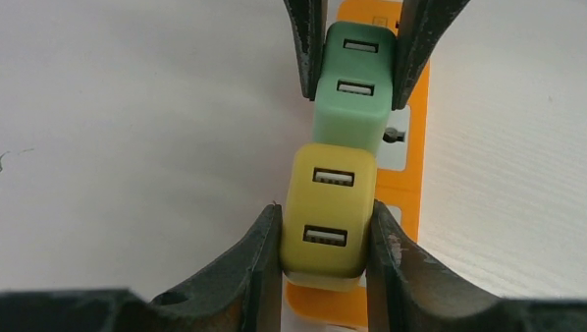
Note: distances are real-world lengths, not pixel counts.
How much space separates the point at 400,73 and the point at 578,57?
0.558 ft

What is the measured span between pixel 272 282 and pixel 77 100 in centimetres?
18.9

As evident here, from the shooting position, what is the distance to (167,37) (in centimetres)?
24.7

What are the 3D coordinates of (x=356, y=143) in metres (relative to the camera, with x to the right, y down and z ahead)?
(0.021, -0.007, 0.139)

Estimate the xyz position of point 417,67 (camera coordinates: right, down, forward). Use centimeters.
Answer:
(3.9, -3.1, 12.8)

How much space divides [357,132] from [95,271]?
139mm

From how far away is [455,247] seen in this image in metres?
0.195

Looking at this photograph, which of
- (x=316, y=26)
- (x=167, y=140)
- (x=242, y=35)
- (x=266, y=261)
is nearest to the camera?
(x=266, y=261)

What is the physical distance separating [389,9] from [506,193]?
0.109 metres

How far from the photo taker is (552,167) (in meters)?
0.208

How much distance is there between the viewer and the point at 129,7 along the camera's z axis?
0.257 meters

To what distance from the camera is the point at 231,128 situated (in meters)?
0.224

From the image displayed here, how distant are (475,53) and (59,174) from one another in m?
0.231

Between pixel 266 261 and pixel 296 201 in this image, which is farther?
pixel 296 201

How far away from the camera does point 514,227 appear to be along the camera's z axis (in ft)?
0.647

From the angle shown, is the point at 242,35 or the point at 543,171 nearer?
the point at 543,171

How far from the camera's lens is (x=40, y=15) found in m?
0.257

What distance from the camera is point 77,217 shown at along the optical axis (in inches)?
8.25

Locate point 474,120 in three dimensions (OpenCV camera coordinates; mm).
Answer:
(98, -25, 220)

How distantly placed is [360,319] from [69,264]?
0.134 meters

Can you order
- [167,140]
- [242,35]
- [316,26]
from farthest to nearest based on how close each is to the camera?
[242,35] > [167,140] > [316,26]

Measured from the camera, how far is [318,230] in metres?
0.123

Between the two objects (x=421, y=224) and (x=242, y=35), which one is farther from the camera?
(x=242, y=35)
